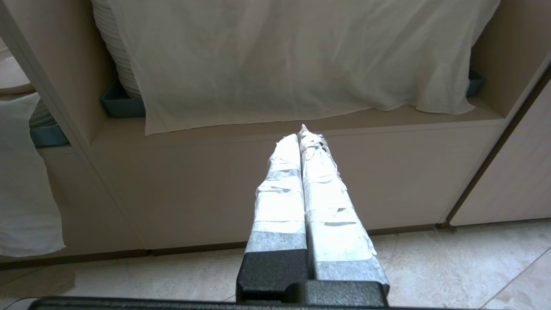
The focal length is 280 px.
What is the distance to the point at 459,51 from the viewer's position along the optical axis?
0.501 meters

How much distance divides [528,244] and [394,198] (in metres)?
0.469

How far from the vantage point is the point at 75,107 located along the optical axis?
461mm

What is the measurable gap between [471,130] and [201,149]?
535 millimetres

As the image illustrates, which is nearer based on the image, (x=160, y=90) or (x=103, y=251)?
(x=160, y=90)

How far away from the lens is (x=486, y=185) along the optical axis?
0.651 meters

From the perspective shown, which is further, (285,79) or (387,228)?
(387,228)

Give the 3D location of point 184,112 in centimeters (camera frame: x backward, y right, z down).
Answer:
(-53.2, -17.5, -8.6)

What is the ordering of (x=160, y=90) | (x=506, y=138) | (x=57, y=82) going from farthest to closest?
(x=506, y=138) > (x=160, y=90) > (x=57, y=82)

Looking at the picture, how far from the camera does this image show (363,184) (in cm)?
62.2

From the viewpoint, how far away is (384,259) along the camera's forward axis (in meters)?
0.726

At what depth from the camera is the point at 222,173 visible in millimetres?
564

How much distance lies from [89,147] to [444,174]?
738 millimetres

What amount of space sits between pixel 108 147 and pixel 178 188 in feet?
0.504

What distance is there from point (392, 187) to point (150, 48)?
57.4cm

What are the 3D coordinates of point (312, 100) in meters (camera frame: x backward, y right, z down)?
(-0.542, 0.073, -0.110)

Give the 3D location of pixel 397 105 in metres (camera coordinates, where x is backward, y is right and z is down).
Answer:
(-0.560, 0.251, -0.105)

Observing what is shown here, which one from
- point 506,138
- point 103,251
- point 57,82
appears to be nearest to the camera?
point 57,82

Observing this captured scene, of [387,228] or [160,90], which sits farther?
[387,228]

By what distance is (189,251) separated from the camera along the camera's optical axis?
757 mm

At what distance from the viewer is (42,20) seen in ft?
1.326

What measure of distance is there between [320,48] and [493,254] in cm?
73.3

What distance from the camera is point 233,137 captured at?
51.0 cm
